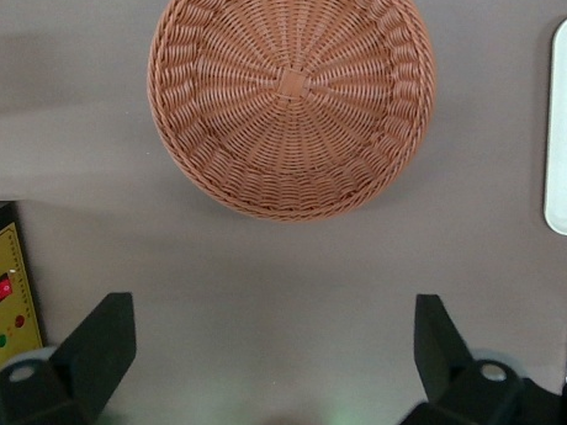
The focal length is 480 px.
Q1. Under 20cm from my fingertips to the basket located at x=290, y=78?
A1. No.

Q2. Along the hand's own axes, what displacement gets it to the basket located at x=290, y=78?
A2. Left 1.2cm; up 6.7cm; forward 38.0cm.

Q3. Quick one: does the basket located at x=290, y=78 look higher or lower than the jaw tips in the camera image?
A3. Higher.

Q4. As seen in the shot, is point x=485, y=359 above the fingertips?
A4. No.

